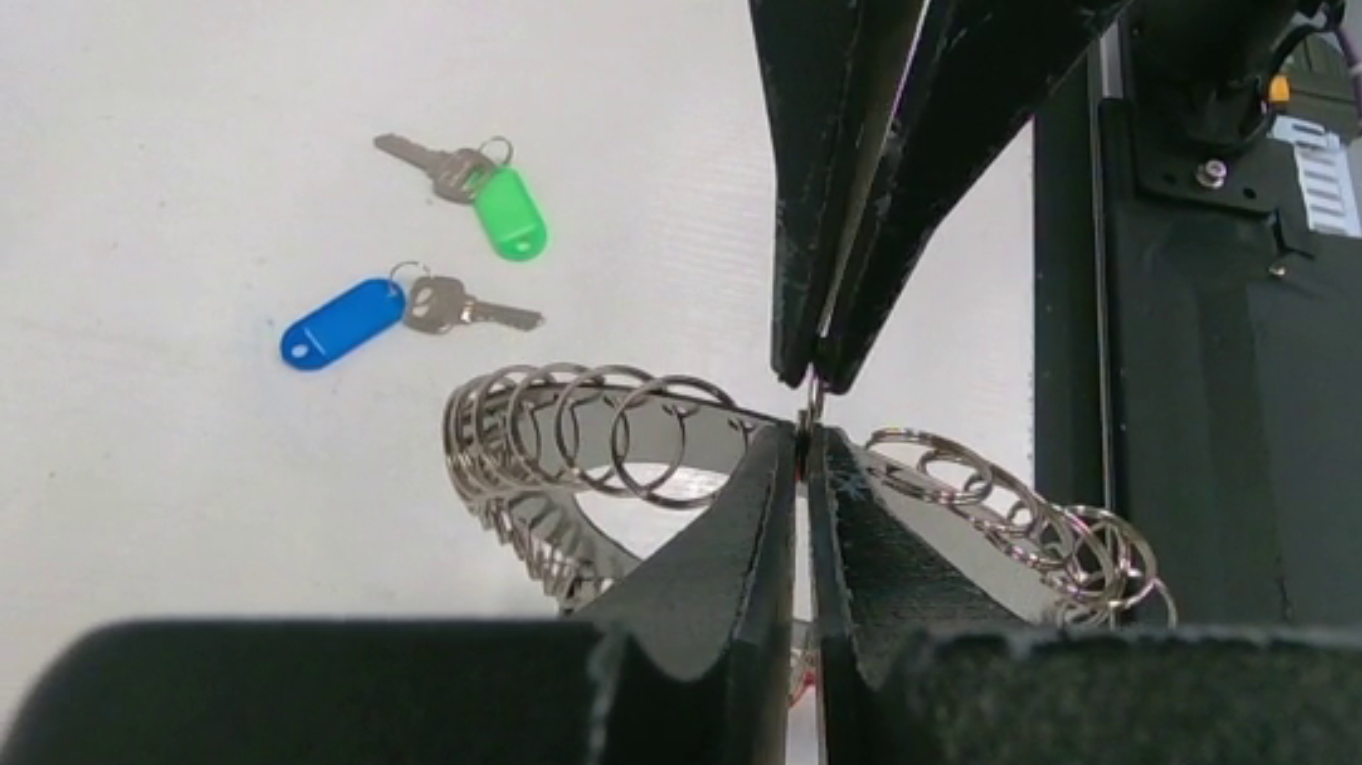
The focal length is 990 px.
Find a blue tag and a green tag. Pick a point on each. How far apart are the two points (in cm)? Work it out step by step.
Blue tag: at (361, 313), depth ≈ 37.4 cm
Green tag: at (507, 207), depth ≈ 40.7 cm
Difference across the image ≈ 6.4 cm
Depth difference = 40.7 - 37.4 = 3.3 cm
Distance = √(difference across the image² + depth difference²) = √(6.4² + 3.3²) = 7.2 cm
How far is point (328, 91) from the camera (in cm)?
42.4
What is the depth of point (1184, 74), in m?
0.489
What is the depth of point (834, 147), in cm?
11.7
